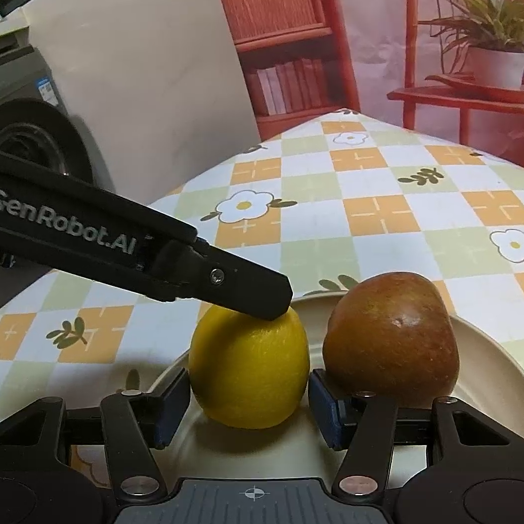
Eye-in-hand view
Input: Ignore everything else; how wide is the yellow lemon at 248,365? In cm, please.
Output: That'd be about 4.5 cm.
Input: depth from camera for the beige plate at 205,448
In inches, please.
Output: 6.7 in or so.
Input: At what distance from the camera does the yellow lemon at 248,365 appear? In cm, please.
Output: Somewhere near 12.8 cm.
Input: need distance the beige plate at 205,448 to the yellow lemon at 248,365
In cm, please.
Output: ~7.1 cm
